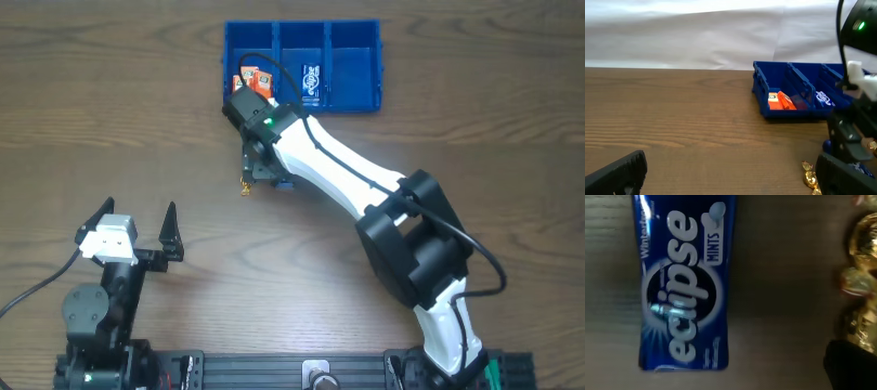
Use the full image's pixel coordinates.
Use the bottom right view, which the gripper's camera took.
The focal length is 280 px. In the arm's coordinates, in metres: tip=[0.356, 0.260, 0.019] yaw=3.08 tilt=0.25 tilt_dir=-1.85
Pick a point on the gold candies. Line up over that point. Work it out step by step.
Gold candies: pixel (876, 237)
Going straight down, the gripper lands at: (699, 331)
Error right in the picture ~ 0.075 m
Error up in the picture ~ 0.033 m
Picture right, in the arm's axes = (cos(yaw), sin(yaw)) = (cos(3.08), sin(3.08)) = (-0.998, 0.062)
Picture up, in the arm's axes = (-sin(yaw), cos(yaw)) = (-0.062, -0.998)
Move = error right * picture right + error up * picture up = 0.075 * (-0.998, 0.062) + 0.033 * (-0.062, -0.998) = (-0.077, -0.028) m
Goal = tip + move = (0.356, 0.260) + (-0.077, -0.028) = (0.279, 0.232) m
Distance to move = sqrt((-0.077)**2 + (-0.028)**2) = 0.082 m
Lined up before the move (within 0.02 m)? 0.082 >= 0.02, so no
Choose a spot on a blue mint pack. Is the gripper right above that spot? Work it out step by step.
Blue mint pack: pixel (683, 281)
Going straight down, the gripper lands at: (699, 331)
Error right in the picture ~ -0.006 m
Error up in the picture ~ 0.019 m
Picture right, in the arm's axes = (cos(yaw), sin(yaw)) = (cos(3.08), sin(3.08)) = (-0.998, 0.062)
Picture up, in the arm's axes = (-sin(yaw), cos(yaw)) = (-0.062, -0.998)
Move = error right * picture right + error up * picture up = -0.006 * (-0.998, 0.062) + 0.019 * (-0.062, -0.998) = (0.005, -0.019) m
Goal = tip + move = (0.356, 0.260) + (0.005, -0.019) = (0.361, 0.241) m
Distance to move = sqrt(0.005**2 + (-0.019)**2) = 0.01965 m
Lined up (within 0.02 m)? 0.01965 < 0.02, so yes
